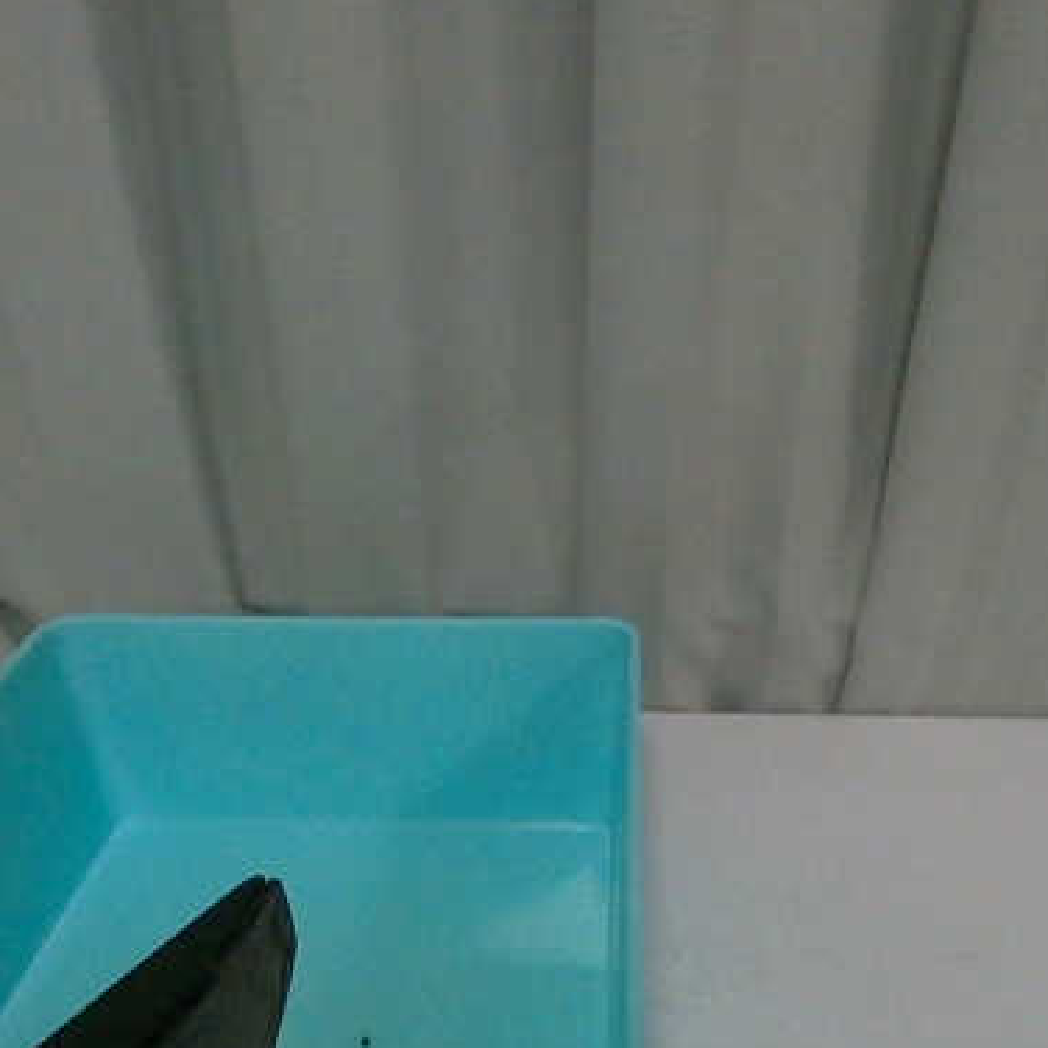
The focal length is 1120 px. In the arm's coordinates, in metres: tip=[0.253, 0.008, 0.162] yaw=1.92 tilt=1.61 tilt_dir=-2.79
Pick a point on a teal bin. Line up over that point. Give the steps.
Teal bin: at (628, 887)
Where the gripper would land: below the image
Gap right in the image ~ -0.002 m
Gap up in the image ~ 0.187 m
Image right, in the arm's axes = (cos(yaw), sin(yaw)) = (cos(1.92), sin(1.92)) = (-0.342, 0.940)
Image up, in the arm's axes = (-sin(yaw), cos(yaw)) = (-0.940, -0.342)
Move = gap right * image right + gap up * image up = -0.002 * (-0.342, 0.940) + 0.187 * (-0.940, -0.342) = (-0.175, -0.066) m
Target = tip + move = (0.253, 0.008) + (-0.175, -0.066) = (0.078, -0.058) m
Length of the move = sqrt((-0.175)**2 + (-0.066)**2) = 0.187 m
Lined up before moving (within 0.02 m)? 0.187 >= 0.02, so no
